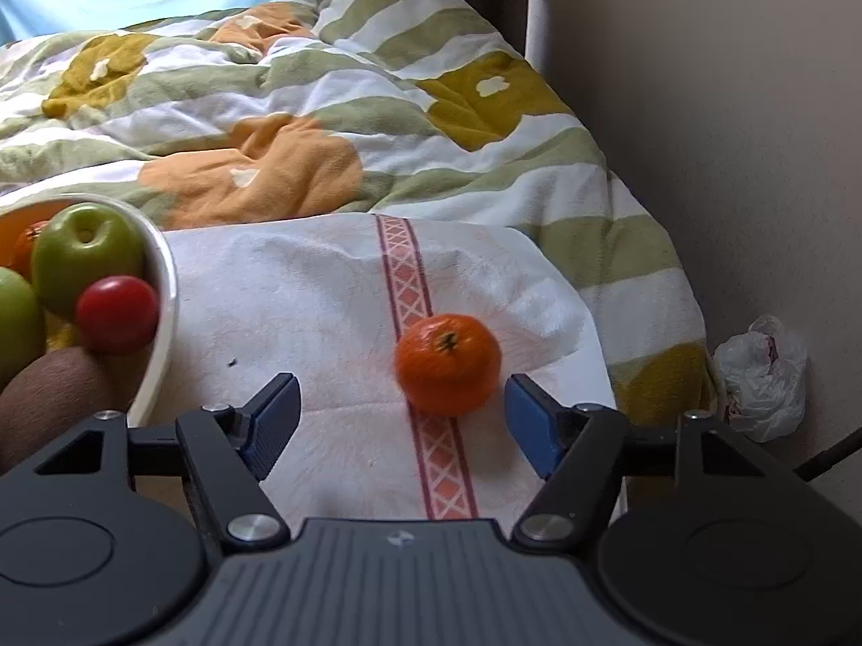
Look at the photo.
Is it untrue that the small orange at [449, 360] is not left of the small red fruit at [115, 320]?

No

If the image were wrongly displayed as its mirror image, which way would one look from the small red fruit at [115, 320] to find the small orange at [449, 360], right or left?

Left

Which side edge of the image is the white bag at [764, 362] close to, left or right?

Right

